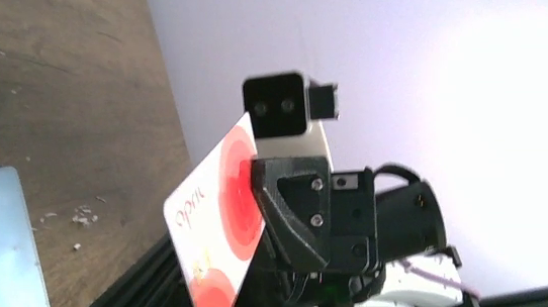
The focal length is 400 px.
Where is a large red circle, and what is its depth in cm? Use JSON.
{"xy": [242, 218], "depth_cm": 15.2}
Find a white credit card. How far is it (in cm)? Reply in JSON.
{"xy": [212, 217], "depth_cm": 12.5}
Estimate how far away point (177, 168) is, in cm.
61.4
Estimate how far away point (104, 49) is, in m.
0.448
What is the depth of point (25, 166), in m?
0.278
